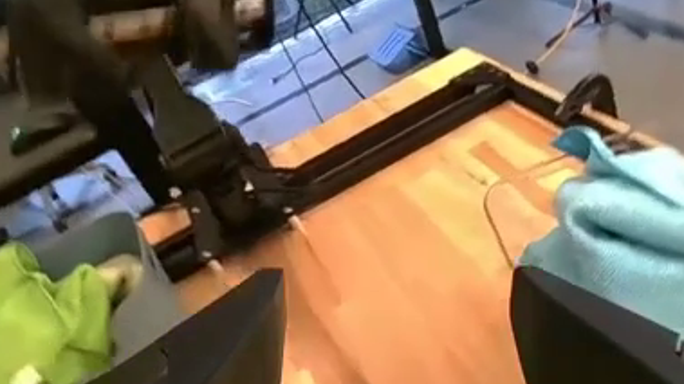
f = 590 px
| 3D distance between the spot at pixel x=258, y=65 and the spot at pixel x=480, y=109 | 3082 millimetres. |
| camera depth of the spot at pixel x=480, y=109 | 740 millimetres. |
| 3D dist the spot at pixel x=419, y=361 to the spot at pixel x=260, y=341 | 425 millimetres. |
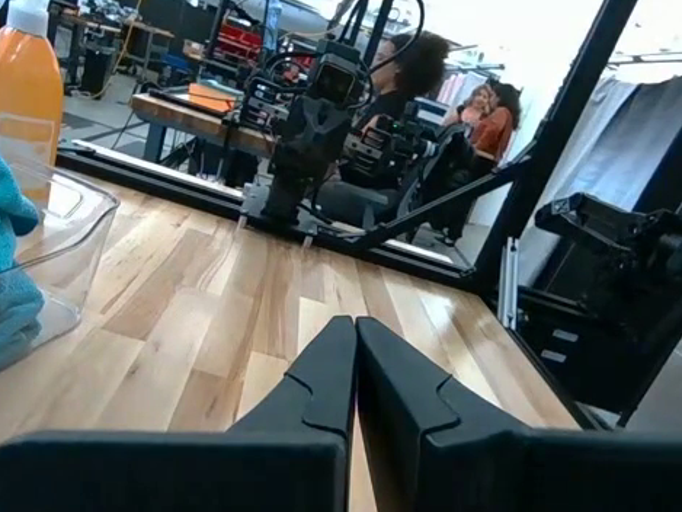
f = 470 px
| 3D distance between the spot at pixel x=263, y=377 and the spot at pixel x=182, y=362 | 70 millimetres. |
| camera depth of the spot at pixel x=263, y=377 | 403 millimetres. |
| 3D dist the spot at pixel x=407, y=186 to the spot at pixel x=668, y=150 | 1074 millimetres. |
